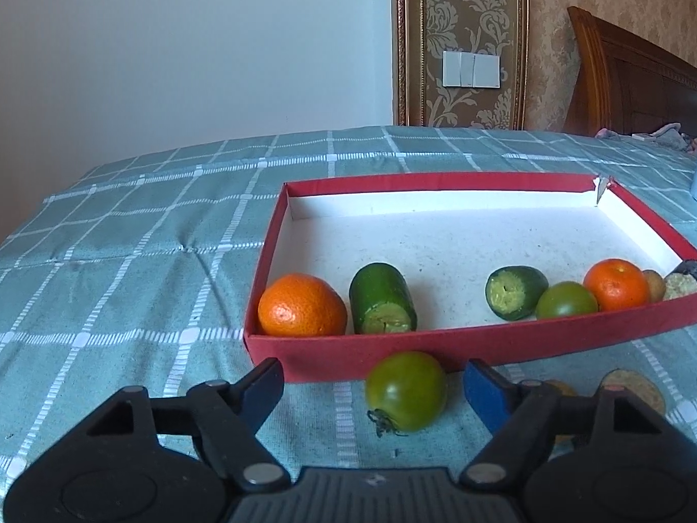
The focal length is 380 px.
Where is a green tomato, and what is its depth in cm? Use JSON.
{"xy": [406, 390], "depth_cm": 14.3}
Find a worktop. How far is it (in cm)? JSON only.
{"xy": [106, 265], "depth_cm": 26.9}
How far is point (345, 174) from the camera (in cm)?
42.9
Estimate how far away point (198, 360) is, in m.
0.189
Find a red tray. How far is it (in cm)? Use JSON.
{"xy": [489, 345], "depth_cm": 17.1}
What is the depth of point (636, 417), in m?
0.074
